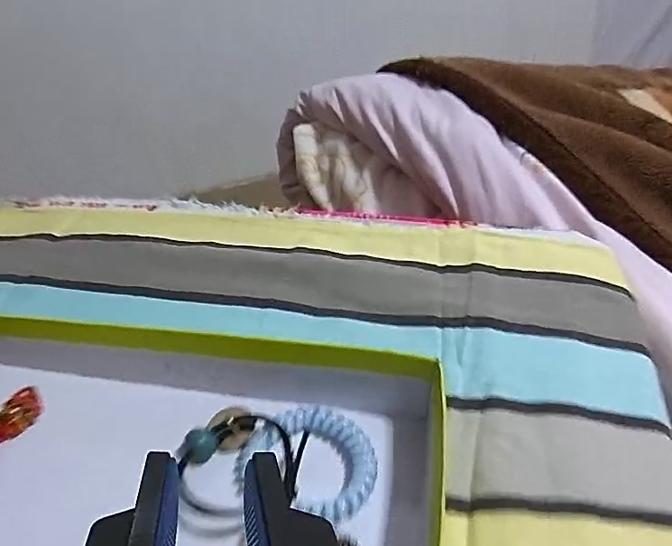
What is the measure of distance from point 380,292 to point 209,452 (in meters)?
0.133

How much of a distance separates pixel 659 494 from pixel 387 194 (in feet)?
1.344

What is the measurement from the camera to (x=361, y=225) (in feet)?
1.168

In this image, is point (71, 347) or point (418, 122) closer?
point (71, 347)

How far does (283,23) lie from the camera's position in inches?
46.98

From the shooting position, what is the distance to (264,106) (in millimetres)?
1287

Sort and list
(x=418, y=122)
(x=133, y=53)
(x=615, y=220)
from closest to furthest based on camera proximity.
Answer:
(x=615, y=220)
(x=418, y=122)
(x=133, y=53)

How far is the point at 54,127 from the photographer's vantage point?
3.666 feet

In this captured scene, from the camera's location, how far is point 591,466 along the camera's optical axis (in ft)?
0.674

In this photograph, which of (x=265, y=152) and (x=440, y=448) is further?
(x=265, y=152)

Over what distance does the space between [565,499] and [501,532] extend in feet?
0.105

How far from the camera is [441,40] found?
1356 millimetres

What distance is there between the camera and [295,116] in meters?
0.683

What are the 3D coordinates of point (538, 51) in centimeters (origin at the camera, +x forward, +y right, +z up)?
(148.0, 62.4, 64.9)

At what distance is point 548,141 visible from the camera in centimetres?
50.6

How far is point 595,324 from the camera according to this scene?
27.8 centimetres

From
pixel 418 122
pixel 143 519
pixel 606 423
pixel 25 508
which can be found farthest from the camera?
pixel 418 122

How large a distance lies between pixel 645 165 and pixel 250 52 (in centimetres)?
96.3

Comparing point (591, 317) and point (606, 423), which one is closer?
point (606, 423)

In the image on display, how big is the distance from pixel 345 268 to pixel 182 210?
0.445ft

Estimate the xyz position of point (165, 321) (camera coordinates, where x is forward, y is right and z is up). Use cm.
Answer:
(28.4, -9.0, -2.6)

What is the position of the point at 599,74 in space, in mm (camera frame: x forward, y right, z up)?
(671, 374, 273)

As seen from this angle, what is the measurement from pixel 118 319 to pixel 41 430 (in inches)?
3.29
